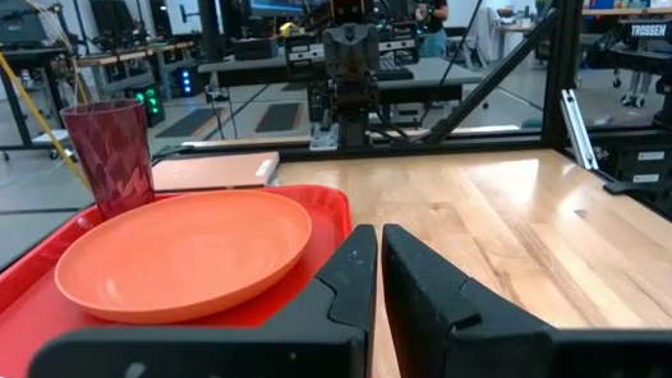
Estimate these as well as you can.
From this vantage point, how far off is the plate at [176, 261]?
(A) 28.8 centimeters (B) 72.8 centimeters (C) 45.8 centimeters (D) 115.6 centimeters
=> C
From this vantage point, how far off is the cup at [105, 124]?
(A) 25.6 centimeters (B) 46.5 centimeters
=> B
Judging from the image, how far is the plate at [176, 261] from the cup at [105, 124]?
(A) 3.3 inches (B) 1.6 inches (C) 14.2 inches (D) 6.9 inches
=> D
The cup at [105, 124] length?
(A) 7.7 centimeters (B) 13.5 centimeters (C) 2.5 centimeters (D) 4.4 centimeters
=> B
